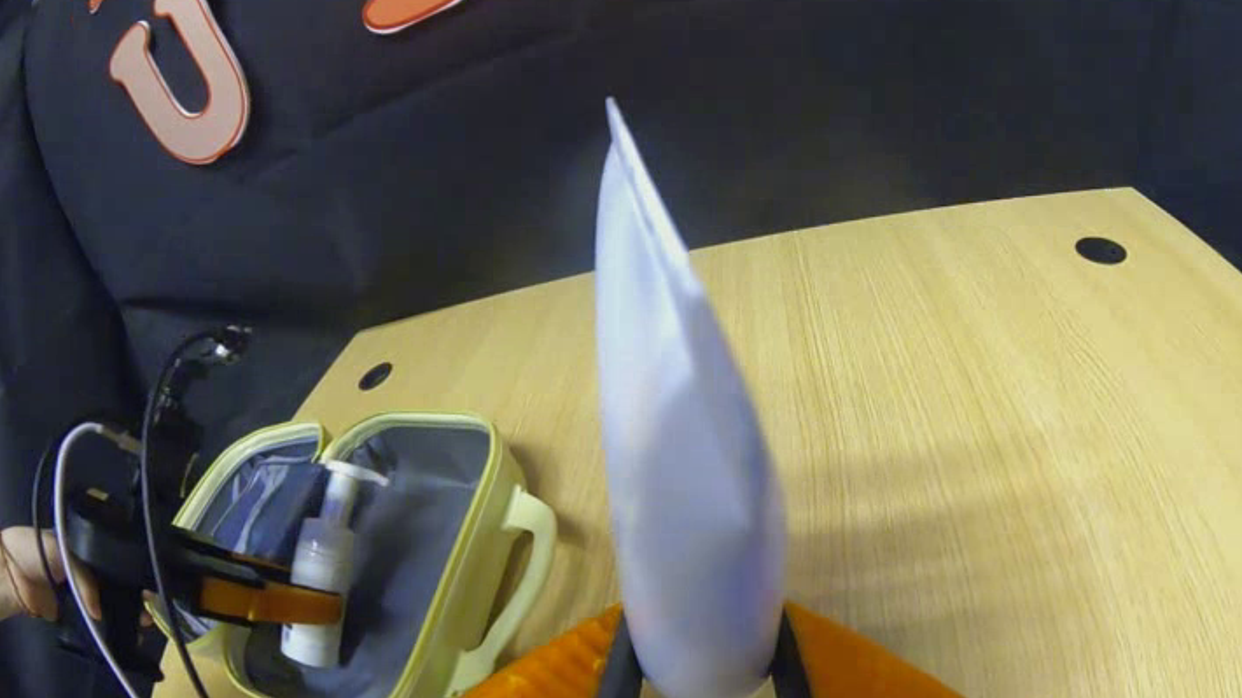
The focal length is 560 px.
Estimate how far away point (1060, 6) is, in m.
0.338
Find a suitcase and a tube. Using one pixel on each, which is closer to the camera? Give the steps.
Suitcase: pixel (446, 599), depth ≈ 28.2 cm
Tube: pixel (681, 459), depth ≈ 10.2 cm
Compare the depths: 10.2 < 28.2
Closer to the camera: tube
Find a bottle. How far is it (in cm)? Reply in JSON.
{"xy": [320, 560], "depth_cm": 32.7}
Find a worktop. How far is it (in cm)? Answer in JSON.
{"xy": [1057, 494], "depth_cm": 29.8}
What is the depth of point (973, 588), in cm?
27.2
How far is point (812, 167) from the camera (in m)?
0.528
